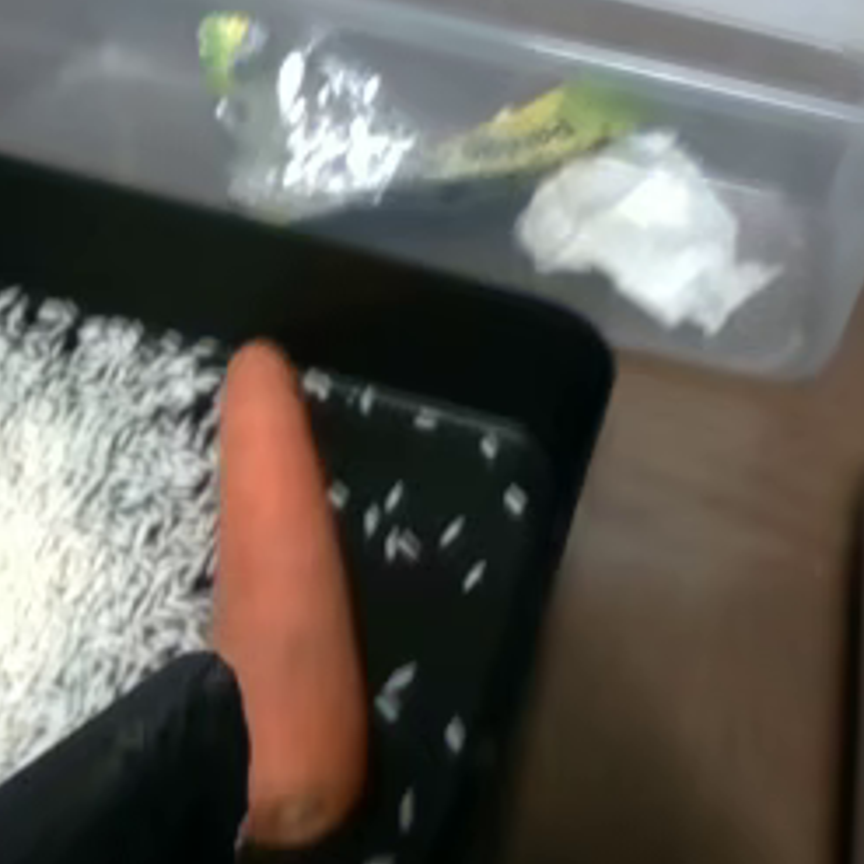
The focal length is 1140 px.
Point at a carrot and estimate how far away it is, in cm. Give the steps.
Position in the image: (285, 638)
Edges: (219, 603), (344, 582)
Apparent size = sqrt((344 - 219)^2 + (603 - 582)^2) = 127 px
True size ≈ 2.5 cm
Distance = focal length * true size / apparent size = 1140 * 2.5 / 127 = 22.4 cm
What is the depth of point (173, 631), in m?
0.249
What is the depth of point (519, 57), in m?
0.302
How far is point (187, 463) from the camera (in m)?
0.287
